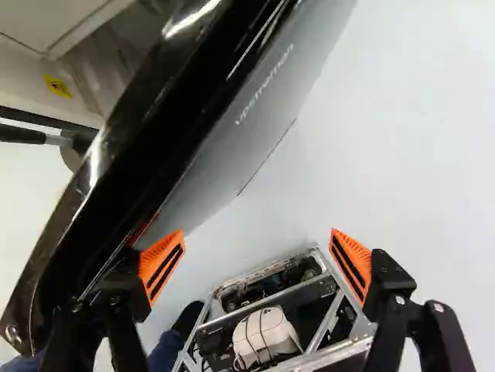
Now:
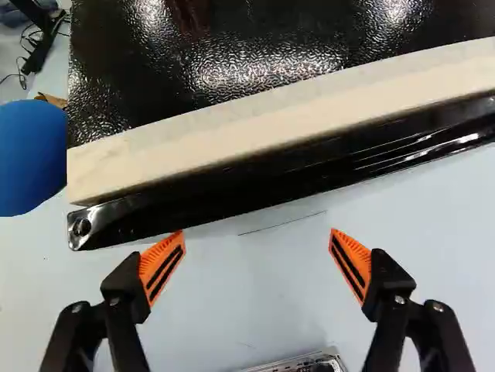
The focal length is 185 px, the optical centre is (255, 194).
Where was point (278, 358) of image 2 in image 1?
[269, 260]
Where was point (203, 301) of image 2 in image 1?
[193, 231]
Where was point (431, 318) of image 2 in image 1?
on the gripper
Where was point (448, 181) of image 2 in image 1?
[427, 56]
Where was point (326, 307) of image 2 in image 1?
[306, 212]
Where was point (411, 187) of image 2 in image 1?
[386, 71]
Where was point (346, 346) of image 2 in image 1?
[326, 239]
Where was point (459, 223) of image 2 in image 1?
[437, 103]
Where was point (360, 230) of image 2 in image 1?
[333, 132]
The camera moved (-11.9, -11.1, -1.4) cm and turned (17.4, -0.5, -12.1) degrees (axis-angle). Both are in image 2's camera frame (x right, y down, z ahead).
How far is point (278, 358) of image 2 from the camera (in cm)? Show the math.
Match in image 1: (269, 260)
Lens distortion: small
With the camera's turn undone = (269, 260) rotated by (-17.4, 0.5, 12.1) degrees = (250, 335)
Parallax in x = 250 - 278 = -28 px
Pixels from centre = 250 - 255 = -5 px
Depth = (focal length * move right - pixels from centre * move ahead) / parallax = (185 * (-11.9) - (-5) * (-1.4)) / (-28) = (-2201.5 - 7) / (-28) = -2208.5 / (-28) = 78.9 cm
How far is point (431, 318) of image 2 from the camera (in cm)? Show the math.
Match in image 1: it moves with the camera, so can't triangulate
Estimated depth ≈ 9.6 cm
